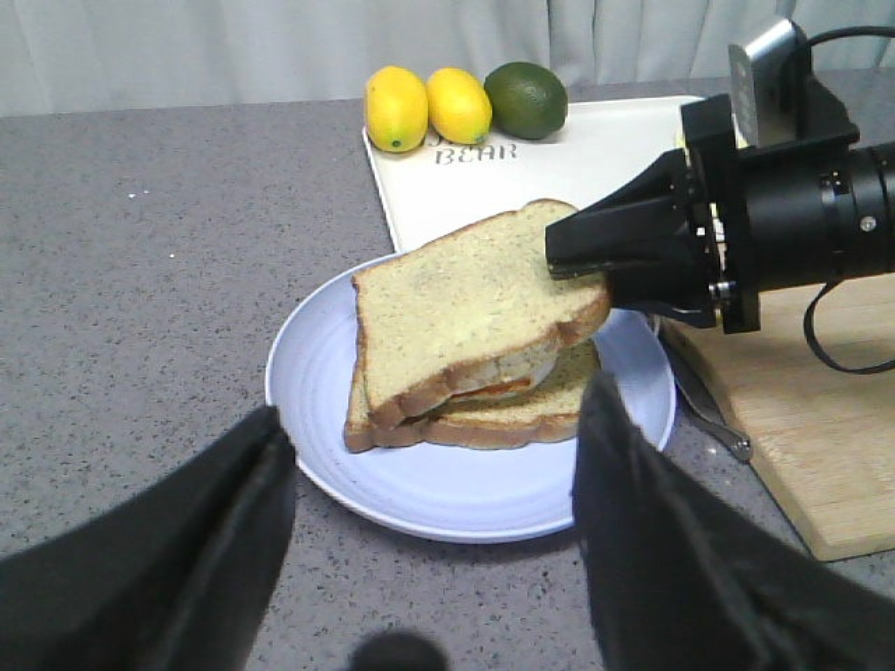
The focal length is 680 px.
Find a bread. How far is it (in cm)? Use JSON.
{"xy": [469, 299], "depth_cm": 35.8}
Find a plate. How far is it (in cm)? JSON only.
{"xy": [449, 502], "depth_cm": 34.5}
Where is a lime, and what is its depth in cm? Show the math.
Position in the image: (525, 98)
Edge pixels: (525, 62), (525, 139)
Span in the image = 139 - 62 = 77 px
Actual span ≈ 7.0 cm
Distance from the camera = focal length × actual span / span in the image = 680 × 7.0 / 77 = 61.8 cm
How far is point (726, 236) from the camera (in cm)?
29.0
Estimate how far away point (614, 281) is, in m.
0.332
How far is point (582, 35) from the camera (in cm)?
75.1
